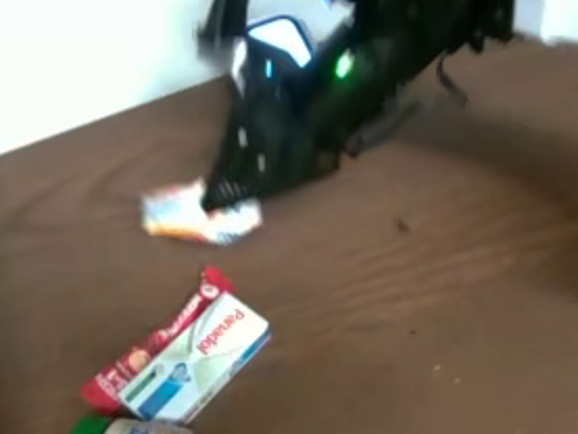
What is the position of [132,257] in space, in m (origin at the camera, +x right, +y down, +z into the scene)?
(-0.144, 0.038, 0.619)

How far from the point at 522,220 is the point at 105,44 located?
1.417 feet

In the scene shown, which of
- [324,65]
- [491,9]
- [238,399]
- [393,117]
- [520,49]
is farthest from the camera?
[520,49]

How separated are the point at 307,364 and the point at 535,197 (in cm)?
26.7

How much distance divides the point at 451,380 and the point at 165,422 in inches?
8.81

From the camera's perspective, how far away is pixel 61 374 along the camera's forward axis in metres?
0.55

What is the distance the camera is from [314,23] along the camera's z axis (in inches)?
30.10

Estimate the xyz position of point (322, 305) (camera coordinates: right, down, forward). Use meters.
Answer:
(0.028, 0.076, 0.575)

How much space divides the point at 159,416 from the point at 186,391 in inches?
1.09

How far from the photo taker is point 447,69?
0.75 meters

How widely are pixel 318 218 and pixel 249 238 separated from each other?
2.63 inches

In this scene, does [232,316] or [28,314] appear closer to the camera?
[232,316]

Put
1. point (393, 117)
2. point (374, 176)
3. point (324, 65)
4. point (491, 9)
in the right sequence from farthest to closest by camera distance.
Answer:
point (393, 117)
point (374, 176)
point (324, 65)
point (491, 9)

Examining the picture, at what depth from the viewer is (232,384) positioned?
535 mm

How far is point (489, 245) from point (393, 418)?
0.608 ft

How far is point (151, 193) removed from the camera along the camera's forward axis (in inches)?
26.21

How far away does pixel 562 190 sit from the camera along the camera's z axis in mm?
635

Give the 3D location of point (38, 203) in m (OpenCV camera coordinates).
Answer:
(-0.248, -0.013, 0.667)

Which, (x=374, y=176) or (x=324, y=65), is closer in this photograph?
(x=324, y=65)

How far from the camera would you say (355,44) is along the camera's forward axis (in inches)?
16.51

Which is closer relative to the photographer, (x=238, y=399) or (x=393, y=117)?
(x=238, y=399)

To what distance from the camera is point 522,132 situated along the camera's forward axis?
26.87 inches

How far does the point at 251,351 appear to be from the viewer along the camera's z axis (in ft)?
1.78
